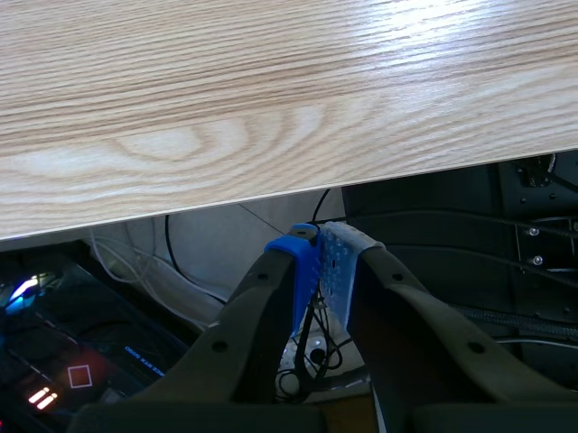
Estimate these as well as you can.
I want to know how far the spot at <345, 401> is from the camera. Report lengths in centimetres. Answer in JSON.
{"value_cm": 89.8}
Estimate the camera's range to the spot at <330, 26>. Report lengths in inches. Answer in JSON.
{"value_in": 5.7}
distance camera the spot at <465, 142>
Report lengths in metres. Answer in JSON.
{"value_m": 0.145}
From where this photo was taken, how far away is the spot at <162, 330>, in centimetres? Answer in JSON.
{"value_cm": 83.0}
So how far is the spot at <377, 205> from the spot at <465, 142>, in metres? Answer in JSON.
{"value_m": 0.234}
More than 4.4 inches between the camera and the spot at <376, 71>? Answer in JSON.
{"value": true}
